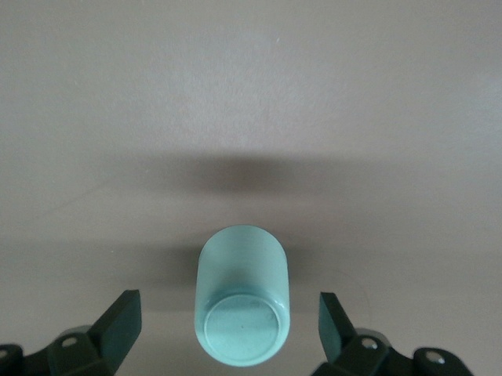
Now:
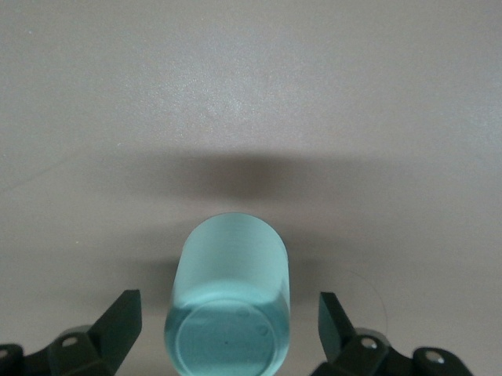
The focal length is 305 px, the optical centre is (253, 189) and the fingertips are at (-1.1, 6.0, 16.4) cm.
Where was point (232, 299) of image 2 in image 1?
[246, 295]
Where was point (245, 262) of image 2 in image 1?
[254, 266]
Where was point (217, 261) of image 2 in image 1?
[232, 265]
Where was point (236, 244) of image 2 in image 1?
[246, 251]
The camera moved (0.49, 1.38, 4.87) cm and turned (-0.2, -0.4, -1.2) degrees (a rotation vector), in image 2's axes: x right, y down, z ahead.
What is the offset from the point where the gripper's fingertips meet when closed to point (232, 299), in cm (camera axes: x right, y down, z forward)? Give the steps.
In image 1: (246, 295)
Lens distortion: small
Without the rotation = (246, 295) rotated by (0.2, 0.4, 1.2) degrees = (246, 294)
Parallax in x = 246 − 232 = 14 px
Pixels from centre = 246 − 253 = -7 px
Depth = (focal length × move right − pixels from centre × move ahead) / parallax = (305 × 0.49 − (-7) × 4.87) / 14 = (149.45 − (-34.09)) / 14 = 183.54 / 14 = 13.1 cm
Right of the camera = (x − centre x) × depth / focal length = (232 − 253) × 13.1 / 305 = -0.9 cm
Down from the camera = (y − centre y) × depth / focal length = (299 − 189) × 13.1 / 305 = 4.7 cm
Offset = (right, down, depth) − fingertips = (-0.9, 4.7, 13.1) − (-1.1, 6.0, 16.4) = (0.2, -1.3, -3.3) cm
Would the fingertips close on that exact spot? maybe
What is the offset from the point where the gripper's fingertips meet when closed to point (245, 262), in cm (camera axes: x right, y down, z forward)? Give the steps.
In image 1: (254, 266)
Lens distortion: small
Without the rotation = (254, 266) rotated by (0.2, 0.4, 1.2) degrees = (255, 265)
Parallax in x = 255 − 245 = 10 px
Pixels from centre = 255 − 253 = 2 px
Depth = (focal length × move right − pixels from centre × move ahead) / parallax = (305 × 0.49 − 2 × 4.87) / 10 = (149.45 − 9.74) / 10 = 139.71 / 10 = 14.0 cm
Right of the camera = (x − centre x) × depth / focal length = (245 − 253) × 14.0 / 305 = -0.4 cm
Down from the camera = (y − centre y) × depth / focal length = (262 − 189) × 14.0 / 305 = 3.4 cm
Offset = (right, down, depth) − fingertips = (-0.4, 3.4, 14.0) − (-1.1, 6.0, 16.4) = (0.7, -2.6, -2.4) cm
Would the fingertips close on that exact spot? no
